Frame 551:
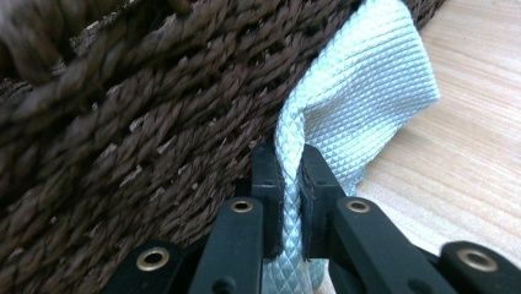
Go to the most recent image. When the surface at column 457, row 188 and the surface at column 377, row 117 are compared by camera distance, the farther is the surface at column 457, row 188.
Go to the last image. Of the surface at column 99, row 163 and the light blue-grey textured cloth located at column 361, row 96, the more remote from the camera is the light blue-grey textured cloth located at column 361, row 96.
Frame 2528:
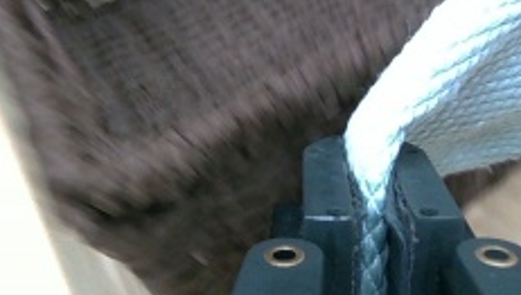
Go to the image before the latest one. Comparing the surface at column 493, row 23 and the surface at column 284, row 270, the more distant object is the surface at column 493, row 23.
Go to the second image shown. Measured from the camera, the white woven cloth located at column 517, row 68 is 10cm away.
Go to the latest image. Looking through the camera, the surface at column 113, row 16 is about 33cm away.
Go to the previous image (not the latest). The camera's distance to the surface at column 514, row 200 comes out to 12cm.
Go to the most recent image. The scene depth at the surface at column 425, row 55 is 9cm.
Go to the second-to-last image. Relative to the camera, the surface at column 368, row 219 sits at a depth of 6cm.
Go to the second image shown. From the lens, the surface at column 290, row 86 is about 9cm away.
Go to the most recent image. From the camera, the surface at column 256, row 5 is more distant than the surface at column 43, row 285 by 10cm.
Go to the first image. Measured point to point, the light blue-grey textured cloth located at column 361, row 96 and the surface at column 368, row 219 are 5cm apart.
